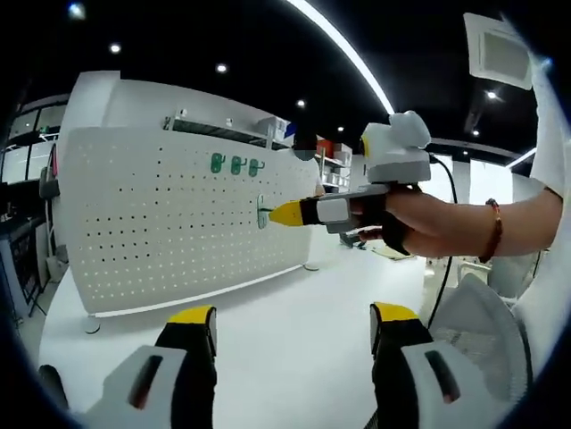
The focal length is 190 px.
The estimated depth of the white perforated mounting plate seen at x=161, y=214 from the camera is 12.1 in.
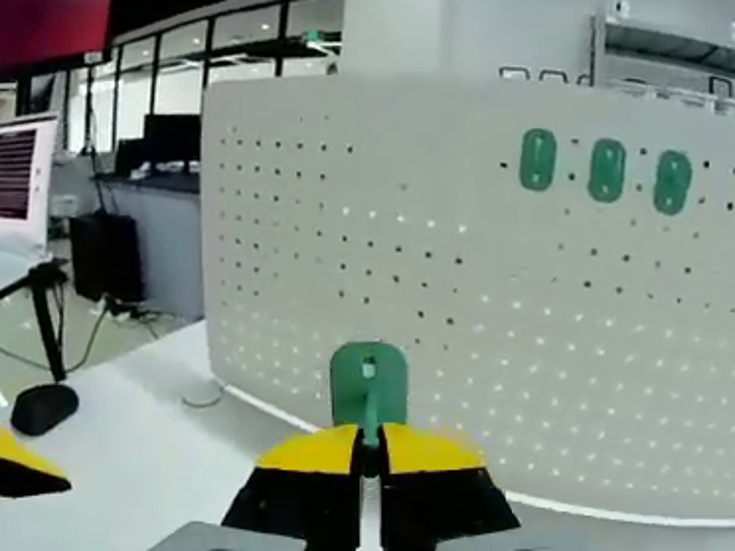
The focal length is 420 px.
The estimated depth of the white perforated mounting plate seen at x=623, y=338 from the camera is 10.9 in.
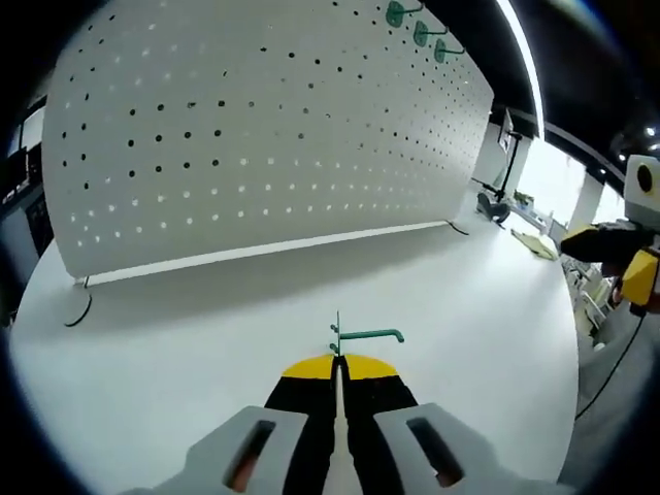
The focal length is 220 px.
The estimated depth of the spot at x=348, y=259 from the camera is 10.2 in.
